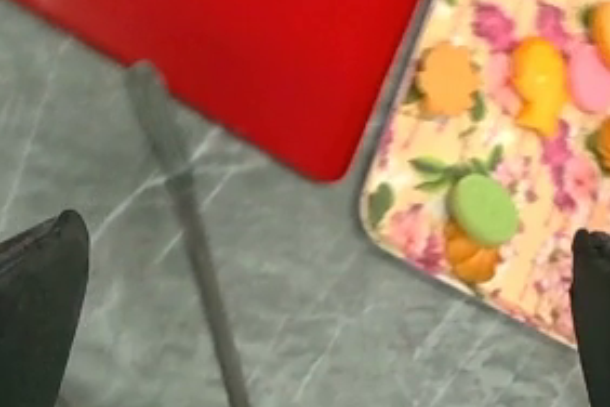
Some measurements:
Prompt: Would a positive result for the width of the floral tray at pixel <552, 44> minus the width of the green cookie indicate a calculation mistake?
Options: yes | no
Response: no

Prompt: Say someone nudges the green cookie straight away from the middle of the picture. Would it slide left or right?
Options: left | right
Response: right

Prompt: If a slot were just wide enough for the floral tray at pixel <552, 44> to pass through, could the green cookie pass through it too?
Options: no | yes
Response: yes

